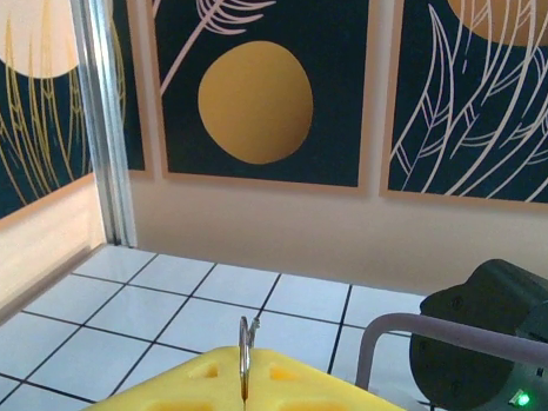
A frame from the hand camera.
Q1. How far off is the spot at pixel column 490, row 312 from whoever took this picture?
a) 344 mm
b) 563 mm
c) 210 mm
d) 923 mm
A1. c) 210 mm

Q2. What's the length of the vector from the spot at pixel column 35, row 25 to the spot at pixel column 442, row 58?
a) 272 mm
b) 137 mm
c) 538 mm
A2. c) 538 mm

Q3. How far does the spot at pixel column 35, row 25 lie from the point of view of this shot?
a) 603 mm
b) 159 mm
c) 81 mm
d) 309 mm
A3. a) 603 mm

